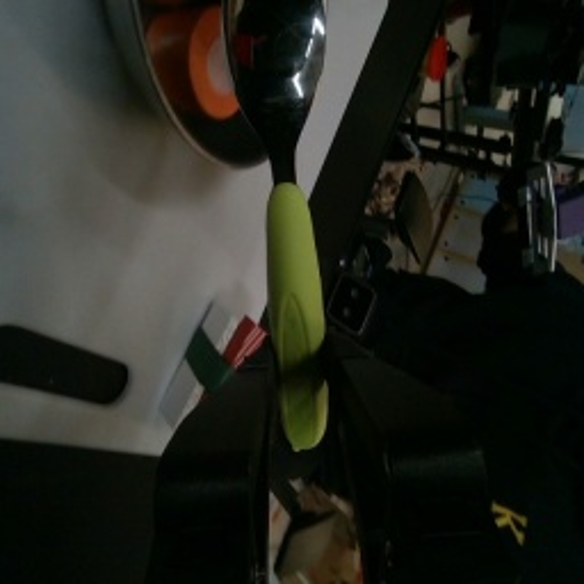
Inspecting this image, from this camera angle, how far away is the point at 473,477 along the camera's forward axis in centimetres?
7.2

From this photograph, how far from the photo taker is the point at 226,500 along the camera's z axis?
6.9 centimetres

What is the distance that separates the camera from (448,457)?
72 mm

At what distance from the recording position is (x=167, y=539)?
6.9 centimetres

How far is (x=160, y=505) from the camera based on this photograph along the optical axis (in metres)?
0.07

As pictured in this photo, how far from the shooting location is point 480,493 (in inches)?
2.84

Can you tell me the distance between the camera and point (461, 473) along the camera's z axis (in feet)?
0.23
